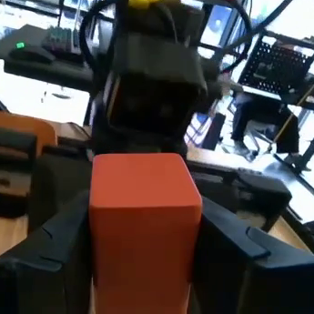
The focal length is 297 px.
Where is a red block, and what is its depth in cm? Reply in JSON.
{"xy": [145, 217], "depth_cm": 7.7}
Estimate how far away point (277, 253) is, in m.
0.06
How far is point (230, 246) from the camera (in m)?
0.07
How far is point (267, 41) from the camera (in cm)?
199.8
